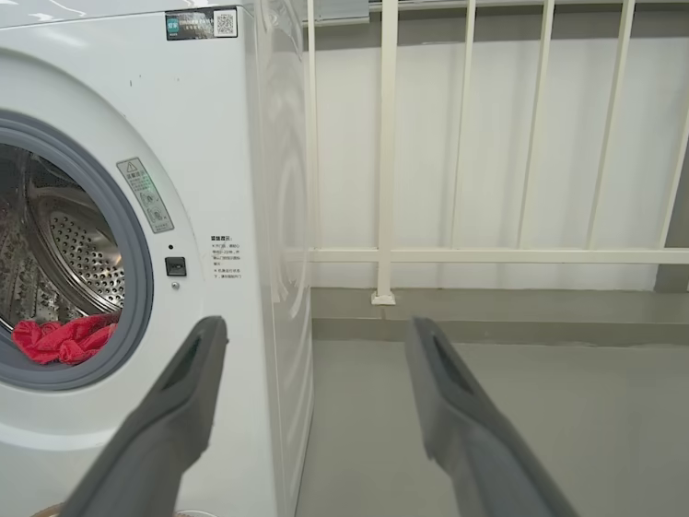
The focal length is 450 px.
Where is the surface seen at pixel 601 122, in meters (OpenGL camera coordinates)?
(0.738, 0.394, -1.411)

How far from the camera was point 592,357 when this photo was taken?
1.27 m

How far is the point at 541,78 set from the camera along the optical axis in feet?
4.30

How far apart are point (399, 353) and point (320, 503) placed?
0.59 metres

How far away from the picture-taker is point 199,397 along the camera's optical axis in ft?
0.27

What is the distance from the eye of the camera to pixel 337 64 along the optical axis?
1398 millimetres

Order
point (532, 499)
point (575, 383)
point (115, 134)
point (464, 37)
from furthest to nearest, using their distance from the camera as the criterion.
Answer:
point (464, 37) → point (575, 383) → point (115, 134) → point (532, 499)

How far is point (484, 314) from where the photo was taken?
1.38 metres

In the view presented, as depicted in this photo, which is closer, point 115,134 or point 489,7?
point 115,134

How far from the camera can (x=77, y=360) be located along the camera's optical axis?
55.8 cm

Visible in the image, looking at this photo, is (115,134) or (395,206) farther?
(395,206)

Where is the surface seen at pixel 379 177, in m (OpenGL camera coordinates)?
(0.098, 0.256, -1.474)

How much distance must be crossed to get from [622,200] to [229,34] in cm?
142.9

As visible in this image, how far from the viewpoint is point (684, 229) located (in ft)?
4.80

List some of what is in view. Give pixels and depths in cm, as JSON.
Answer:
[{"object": "cream railing", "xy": [542, 252], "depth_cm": 142.5}]

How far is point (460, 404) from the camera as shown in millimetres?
82

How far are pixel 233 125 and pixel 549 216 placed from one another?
129.1 centimetres

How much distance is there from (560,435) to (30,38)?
1078 mm
